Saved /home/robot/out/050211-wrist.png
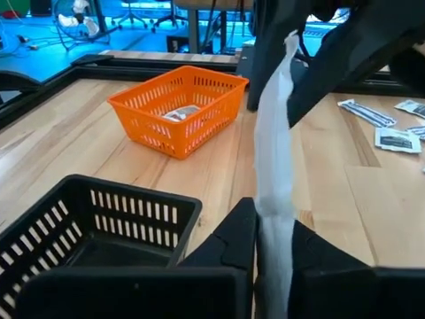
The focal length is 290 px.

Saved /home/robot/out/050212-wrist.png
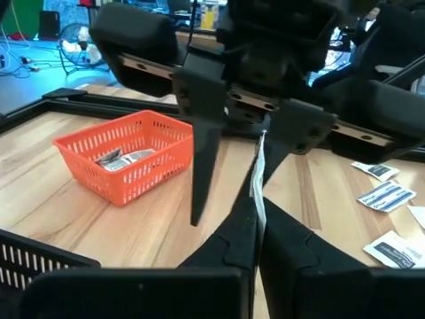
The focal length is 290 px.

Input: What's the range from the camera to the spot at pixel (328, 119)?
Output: 149 millimeters.
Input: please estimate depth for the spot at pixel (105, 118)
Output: 574 millimeters.
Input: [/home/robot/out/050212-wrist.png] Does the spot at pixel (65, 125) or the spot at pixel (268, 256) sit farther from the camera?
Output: The spot at pixel (65, 125).
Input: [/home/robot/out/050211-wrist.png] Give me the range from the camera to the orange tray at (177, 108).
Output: 445 millimeters.
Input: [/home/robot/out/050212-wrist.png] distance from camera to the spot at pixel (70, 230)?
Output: 309 millimeters.
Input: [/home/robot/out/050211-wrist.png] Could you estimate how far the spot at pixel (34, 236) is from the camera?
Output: 207 millimeters.
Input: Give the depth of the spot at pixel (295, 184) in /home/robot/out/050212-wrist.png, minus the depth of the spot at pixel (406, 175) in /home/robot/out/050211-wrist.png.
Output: 96 millimeters.
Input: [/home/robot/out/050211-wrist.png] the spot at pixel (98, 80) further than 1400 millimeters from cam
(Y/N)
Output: N.
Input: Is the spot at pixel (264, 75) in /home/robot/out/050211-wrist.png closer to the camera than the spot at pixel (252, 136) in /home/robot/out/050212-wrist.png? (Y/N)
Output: Y.
